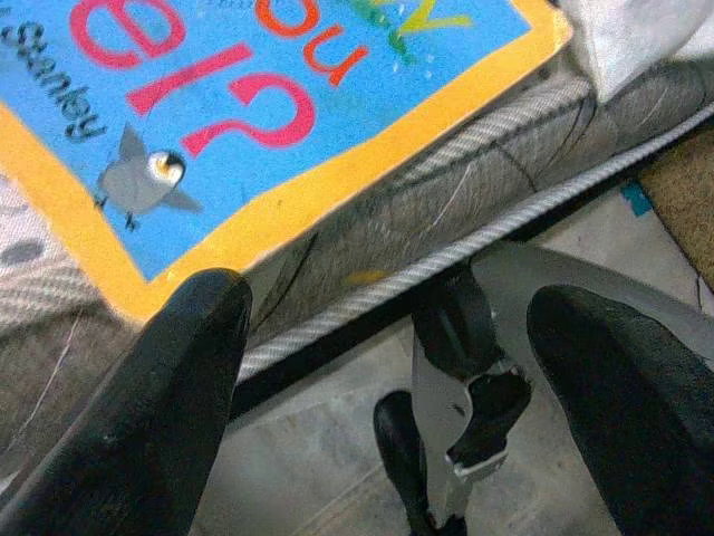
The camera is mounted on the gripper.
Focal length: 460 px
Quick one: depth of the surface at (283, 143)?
The distance from the camera to the surface at (283, 143) comes out to 5.2 inches.
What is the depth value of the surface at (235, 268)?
Seen from the camera, the surface at (235, 268) lies at a depth of 4.8 inches.
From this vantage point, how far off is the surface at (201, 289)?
From the viewpoint of this photo, the surface at (201, 289) is 3.4 inches away.
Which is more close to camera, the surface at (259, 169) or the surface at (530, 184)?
Comparing how far the surface at (259, 169) and the surface at (530, 184) are from the camera, the nearer is the surface at (259, 169).
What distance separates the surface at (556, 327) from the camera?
From where the picture was taken, the surface at (556, 327) is about 3.7 inches away.
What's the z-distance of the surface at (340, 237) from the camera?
The photo places the surface at (340, 237) at a depth of 6.1 inches.
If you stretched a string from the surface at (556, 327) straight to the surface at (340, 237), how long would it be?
Straight-line distance, the surface at (556, 327) to the surface at (340, 237): 3.2 inches.
